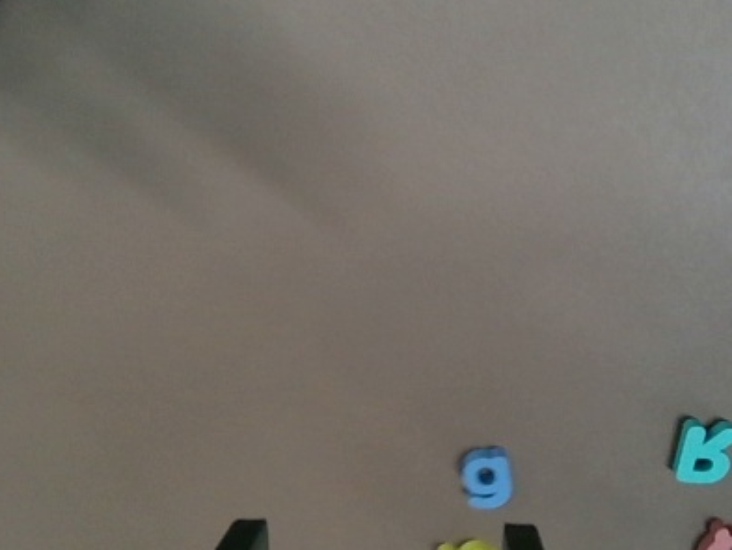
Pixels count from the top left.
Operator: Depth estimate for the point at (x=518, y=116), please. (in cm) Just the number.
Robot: 30
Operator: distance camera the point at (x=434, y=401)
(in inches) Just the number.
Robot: 14
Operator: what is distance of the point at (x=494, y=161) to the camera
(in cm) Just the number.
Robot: 31
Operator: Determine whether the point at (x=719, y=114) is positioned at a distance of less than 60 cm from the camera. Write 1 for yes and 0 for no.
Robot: 1
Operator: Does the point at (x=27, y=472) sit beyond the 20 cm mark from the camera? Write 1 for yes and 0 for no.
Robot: 1
